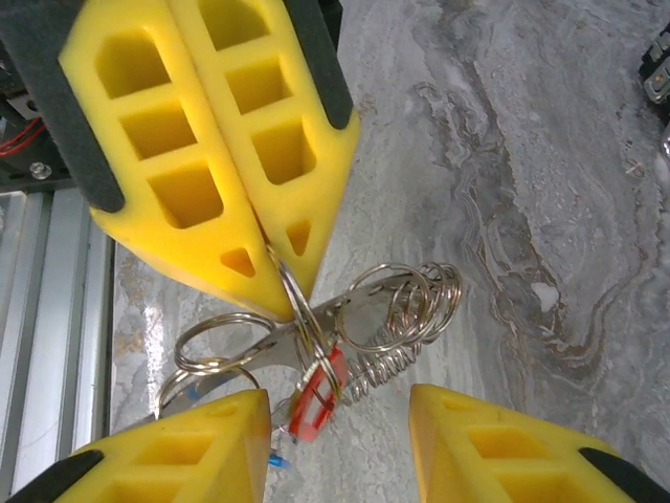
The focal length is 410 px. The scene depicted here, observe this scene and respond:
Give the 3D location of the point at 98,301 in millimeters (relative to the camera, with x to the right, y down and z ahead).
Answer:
(-159, 33, 272)

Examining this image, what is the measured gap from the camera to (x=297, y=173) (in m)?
0.088

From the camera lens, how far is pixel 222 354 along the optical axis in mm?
257

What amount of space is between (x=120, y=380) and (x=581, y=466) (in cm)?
25.6

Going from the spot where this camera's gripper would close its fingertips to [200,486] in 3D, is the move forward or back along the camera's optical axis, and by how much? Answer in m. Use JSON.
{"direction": "back", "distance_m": 0.037}

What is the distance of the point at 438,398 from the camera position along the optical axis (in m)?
0.082

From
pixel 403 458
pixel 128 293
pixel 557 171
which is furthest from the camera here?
pixel 557 171

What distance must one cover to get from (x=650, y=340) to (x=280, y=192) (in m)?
0.305

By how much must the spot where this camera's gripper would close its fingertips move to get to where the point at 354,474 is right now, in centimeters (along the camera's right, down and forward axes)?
(0.9, 8.9, 13.5)

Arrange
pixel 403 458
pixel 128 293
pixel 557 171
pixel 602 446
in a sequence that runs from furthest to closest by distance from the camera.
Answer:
pixel 557 171 → pixel 128 293 → pixel 403 458 → pixel 602 446

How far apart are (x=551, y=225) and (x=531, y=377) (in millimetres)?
122

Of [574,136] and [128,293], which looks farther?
[574,136]

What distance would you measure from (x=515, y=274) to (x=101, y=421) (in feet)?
0.934

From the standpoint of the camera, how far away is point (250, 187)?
0.074m

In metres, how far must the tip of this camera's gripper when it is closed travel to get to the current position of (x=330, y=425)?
0.161

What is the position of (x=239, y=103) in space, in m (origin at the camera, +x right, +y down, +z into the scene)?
(-0.018, -0.028, 0.077)

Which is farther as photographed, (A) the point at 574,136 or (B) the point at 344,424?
(A) the point at 574,136

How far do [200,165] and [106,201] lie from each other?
1.7 cm

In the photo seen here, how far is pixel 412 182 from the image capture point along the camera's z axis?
1.077 ft

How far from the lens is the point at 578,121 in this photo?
37.0 cm

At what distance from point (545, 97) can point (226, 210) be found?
1.323ft

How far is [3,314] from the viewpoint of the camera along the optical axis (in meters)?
0.264

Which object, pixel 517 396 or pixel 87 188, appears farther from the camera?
pixel 517 396

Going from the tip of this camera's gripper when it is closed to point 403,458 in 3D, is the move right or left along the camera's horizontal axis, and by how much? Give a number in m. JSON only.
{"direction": "right", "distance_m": 0.037}

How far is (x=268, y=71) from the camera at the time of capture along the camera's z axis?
7.6 centimetres

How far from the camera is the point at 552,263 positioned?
29.8cm

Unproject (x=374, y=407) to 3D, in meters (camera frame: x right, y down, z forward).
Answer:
(0.023, 0.093, 0.246)
